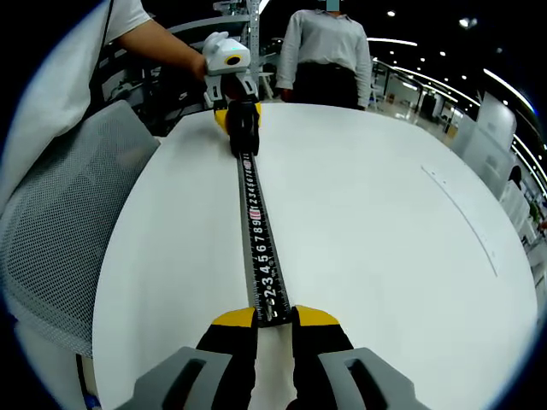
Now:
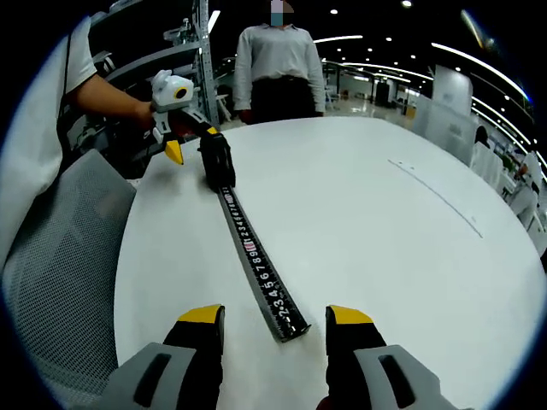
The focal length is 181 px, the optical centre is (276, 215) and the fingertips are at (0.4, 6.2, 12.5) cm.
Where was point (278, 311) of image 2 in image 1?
[264, 290]
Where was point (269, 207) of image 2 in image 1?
[287, 181]
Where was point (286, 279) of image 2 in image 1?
[283, 258]
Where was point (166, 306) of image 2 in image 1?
[157, 262]
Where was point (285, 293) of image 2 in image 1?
[277, 272]
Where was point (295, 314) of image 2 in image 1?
[282, 297]
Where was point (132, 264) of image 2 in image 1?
[134, 213]
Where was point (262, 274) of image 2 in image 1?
[259, 246]
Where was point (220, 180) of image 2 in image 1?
[241, 146]
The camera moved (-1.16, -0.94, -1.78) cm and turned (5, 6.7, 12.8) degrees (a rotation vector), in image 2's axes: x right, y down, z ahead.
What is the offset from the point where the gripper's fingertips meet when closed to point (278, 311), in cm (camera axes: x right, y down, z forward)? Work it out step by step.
Match in image 1: (264, 290)
Lens distortion: small
Corrected for the turn = (264, 290) rotated by (-5, -6.7, -12.8) degrees = (261, 313)
Shift in x = 261 − 278 = -17 px
Pixels from centre = 261 − 276 = -15 px
Depth = (focal length × move right − pixels from centre × move ahead) ÷ shift = (181 × (-1.16) − (-15) × (-1.78)) ÷ (-17) = (-209.96 − 26.7) ÷ (-17) = -236.66 ÷ (-17) = 13.9 cm
Right of the camera ≈ 0.1 cm
Down from the camera ≈ 8.2 cm
Offset = (right, down, depth) − fingertips = (0.1, 8.2, 13.9) − (0.4, 6.2, 12.5) = (-0.3, 2.0, 1.4) cm
Is that point where the fingertips would close? no
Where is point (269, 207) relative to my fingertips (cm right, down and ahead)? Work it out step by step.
Match in image 1: (287, 181)
Lens distortion: small
Corrected for the turn = (287, 181) rotated by (-5, -6.7, -12.8) degrees = (260, 198)
Shift in x = 260 − 269 = -9 px, too small to triangulate
Depth ≈ 26.0 cm
Right of the camera = (x − centre x) × depth ÷ focal length = (269 − 276) × 26.0 ÷ 181 = -1.0 cm
Down from the camera = (y − centre y) × depth ÷ focal length = (207 − 215) × 26.0 ÷ 181 = -1.1 cm
Offset = (right, down, depth) − fingertips = (-1.0, -1.1, 26.0) − (0.4, 6.2, 12.5) = (-1.4, -7.3, 13.5) cm
Is that point where the fingertips would close? no
